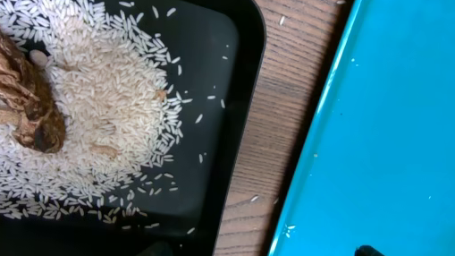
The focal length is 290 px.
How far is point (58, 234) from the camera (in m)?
0.20
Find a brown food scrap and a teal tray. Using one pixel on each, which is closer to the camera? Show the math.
Brown food scrap: at (10, 77), depth ≈ 15.1 cm
Teal tray: at (421, 178), depth ≈ 25.1 cm
Depths: 15.1 < 25.1
Answer: brown food scrap
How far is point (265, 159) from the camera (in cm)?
22.2
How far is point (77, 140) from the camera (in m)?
0.18
